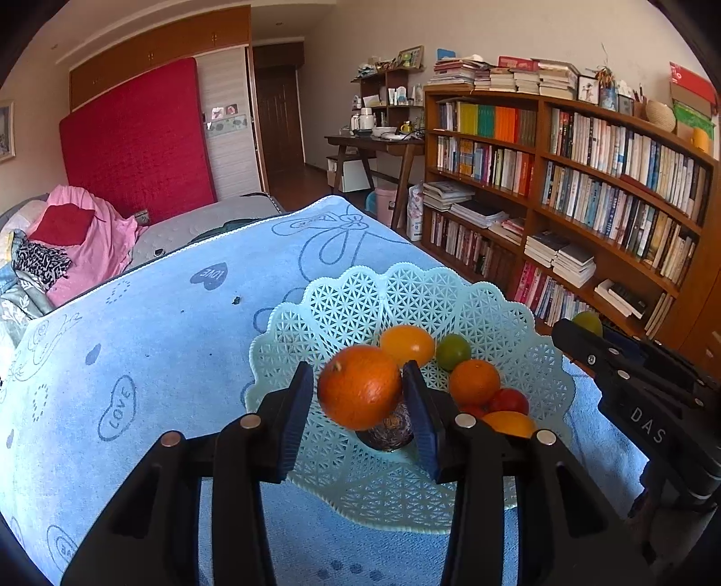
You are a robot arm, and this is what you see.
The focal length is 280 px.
Pixel column 338, row 290 sits 9.3 in from the camera.
As for pixel column 502, row 80 and pixel column 363, row 187, the farther away is pixel column 363, row 187.
The camera's distance to pixel column 289, row 445 comes out to 3.0 in.
The image puts pixel column 448, row 177 at a depth of 64.5 in.
Pixel column 439, row 464 is at a depth of 2.5 in.
The direct distance between pixel column 448, row 177 and pixel column 502, row 80 works out to 32.0 in.
